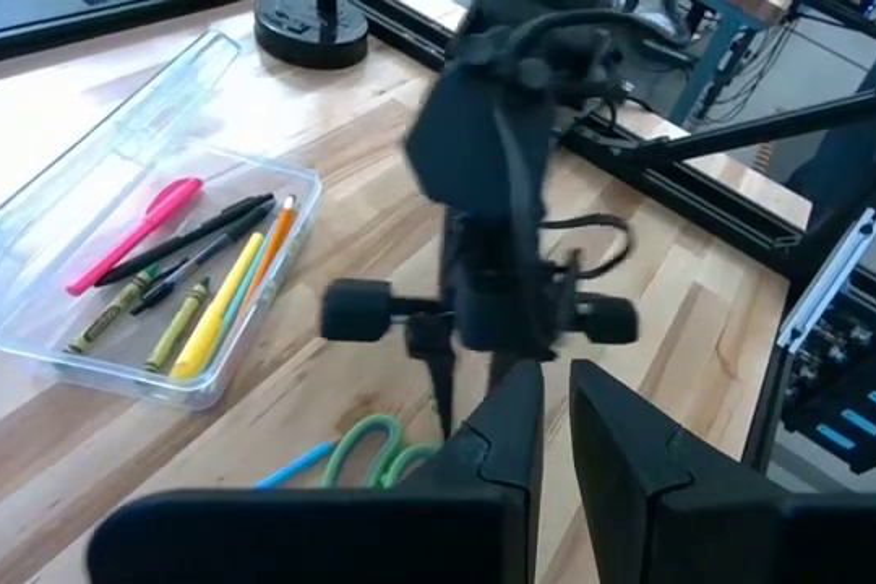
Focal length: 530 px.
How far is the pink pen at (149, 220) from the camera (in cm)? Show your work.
Real size: about 12.8 cm
Edges: (74, 296), (191, 179)
Size in the image = sqrt((191 - 74)^2 + (296 - 179)^2) = 165 px
Depth = focal length * real size / size in the image = 530 * 12.8 / 165 = 41.1 cm
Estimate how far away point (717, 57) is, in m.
1.466
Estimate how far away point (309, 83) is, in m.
0.569
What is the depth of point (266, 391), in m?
0.347
